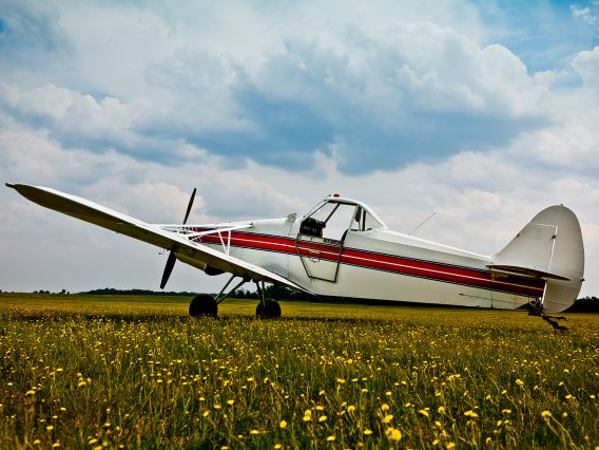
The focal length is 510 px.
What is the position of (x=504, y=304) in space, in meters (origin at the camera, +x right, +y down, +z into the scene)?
(4.49, 1.74, 11.09)

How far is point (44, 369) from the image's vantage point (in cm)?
461

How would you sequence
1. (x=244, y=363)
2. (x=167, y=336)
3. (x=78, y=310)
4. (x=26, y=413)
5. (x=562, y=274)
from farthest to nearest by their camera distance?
(x=78, y=310) → (x=562, y=274) → (x=167, y=336) → (x=244, y=363) → (x=26, y=413)

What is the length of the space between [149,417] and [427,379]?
8.05ft

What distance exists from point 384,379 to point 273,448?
198cm

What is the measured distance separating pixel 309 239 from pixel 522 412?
9.51 meters

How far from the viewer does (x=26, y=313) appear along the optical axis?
1441 cm

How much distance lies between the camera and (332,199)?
503 inches

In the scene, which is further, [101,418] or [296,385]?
[296,385]

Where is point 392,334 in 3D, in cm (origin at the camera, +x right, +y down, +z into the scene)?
(164, 192, 894)

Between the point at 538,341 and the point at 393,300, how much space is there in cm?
360

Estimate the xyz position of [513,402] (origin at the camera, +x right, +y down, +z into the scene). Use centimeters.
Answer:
(149, 124, 355)

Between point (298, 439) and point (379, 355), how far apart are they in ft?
10.5

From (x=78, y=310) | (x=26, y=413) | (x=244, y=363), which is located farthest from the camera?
(x=78, y=310)

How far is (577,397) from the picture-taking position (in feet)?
13.9

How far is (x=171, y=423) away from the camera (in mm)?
3323

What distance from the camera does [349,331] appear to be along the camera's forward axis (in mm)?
9175

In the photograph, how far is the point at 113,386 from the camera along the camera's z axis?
4.22m

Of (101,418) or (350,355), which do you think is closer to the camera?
(101,418)

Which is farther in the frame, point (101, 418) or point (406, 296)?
point (406, 296)

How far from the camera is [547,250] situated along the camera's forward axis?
37.6 ft

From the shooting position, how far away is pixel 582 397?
4239 millimetres

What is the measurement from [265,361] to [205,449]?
8.23 feet
